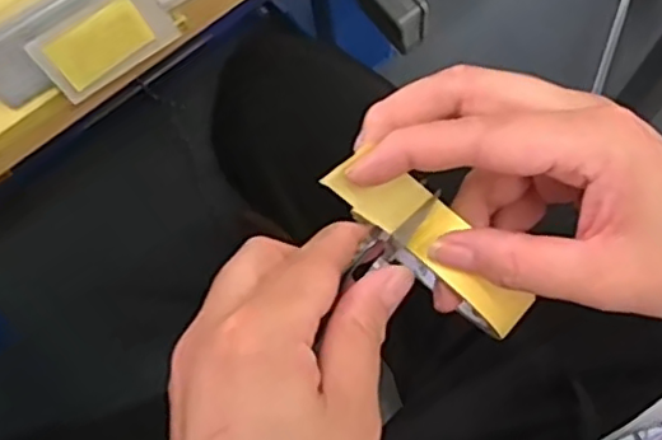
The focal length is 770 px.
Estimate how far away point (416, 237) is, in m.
0.312
